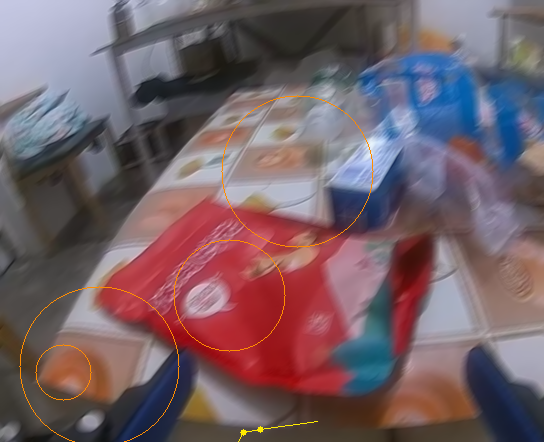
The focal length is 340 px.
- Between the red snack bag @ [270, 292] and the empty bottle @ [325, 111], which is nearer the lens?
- the red snack bag
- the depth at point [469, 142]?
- 22.3 centimeters
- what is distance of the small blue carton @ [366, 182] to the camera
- 21.3 centimeters
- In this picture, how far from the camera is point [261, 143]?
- 42.8 centimeters
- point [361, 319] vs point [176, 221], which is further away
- point [176, 221]
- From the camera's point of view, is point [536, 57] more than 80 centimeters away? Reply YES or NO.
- YES
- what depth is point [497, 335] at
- 14.6 centimeters
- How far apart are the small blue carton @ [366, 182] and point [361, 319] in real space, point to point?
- 10.6 centimeters
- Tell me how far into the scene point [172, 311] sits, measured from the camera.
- 19.7 centimeters
